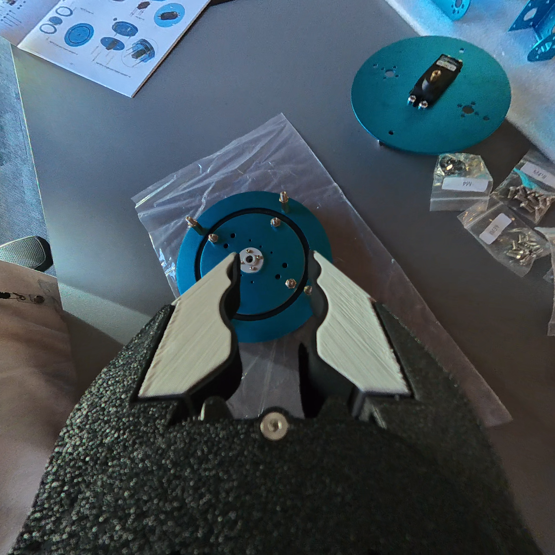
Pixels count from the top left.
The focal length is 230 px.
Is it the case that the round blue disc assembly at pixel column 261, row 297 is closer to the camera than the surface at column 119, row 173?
yes
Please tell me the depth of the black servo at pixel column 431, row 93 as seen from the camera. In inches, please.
7.2
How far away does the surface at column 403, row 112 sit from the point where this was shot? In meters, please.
0.188
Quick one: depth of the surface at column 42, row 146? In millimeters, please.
265
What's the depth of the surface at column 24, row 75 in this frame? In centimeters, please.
29.6
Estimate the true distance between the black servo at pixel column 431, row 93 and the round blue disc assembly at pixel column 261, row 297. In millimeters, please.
207
